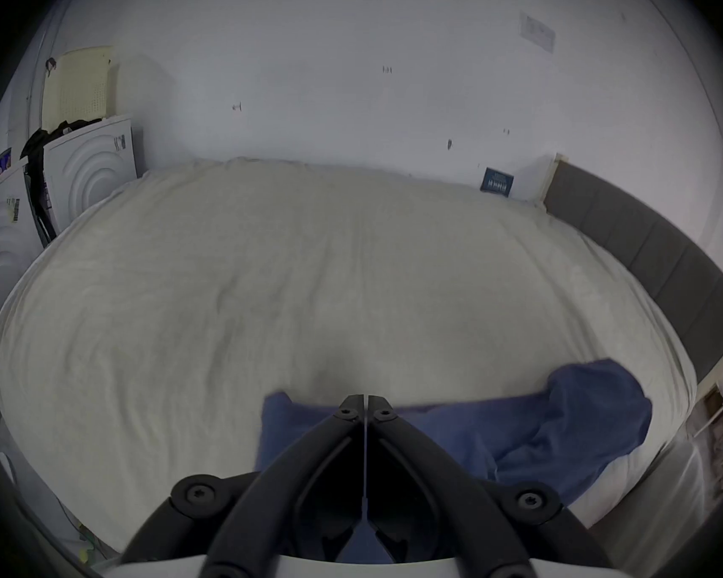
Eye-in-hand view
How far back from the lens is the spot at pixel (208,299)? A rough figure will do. Somewhere near 26 cm.
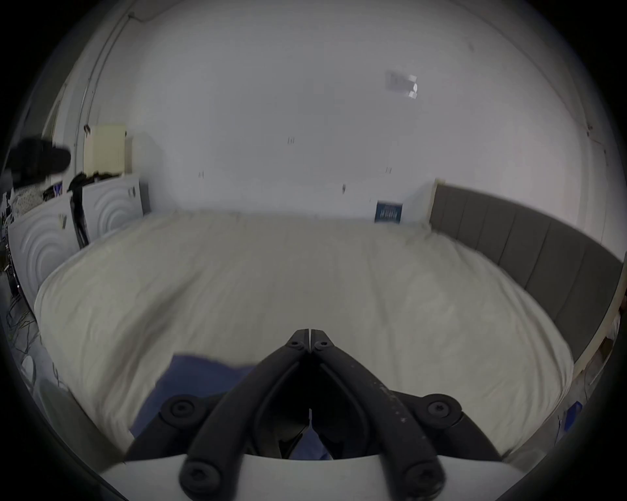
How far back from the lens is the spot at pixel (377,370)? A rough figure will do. Somewhere near 24 cm.
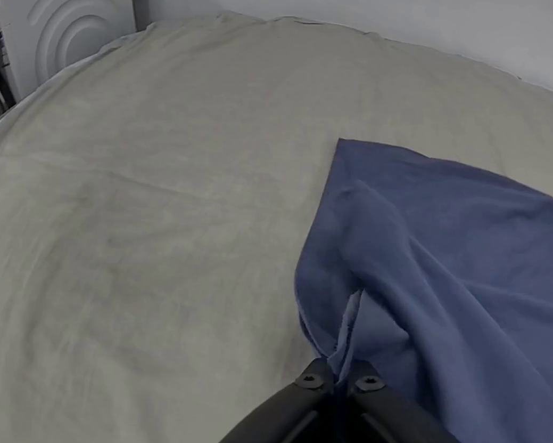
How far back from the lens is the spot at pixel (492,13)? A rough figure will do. Somewhere near 60 cm.
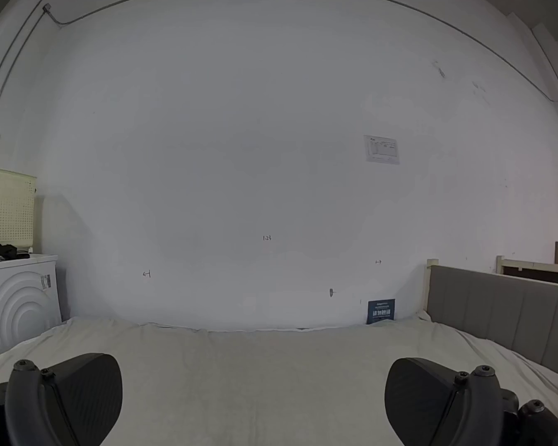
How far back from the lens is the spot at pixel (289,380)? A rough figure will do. Somewhere near 62 cm.
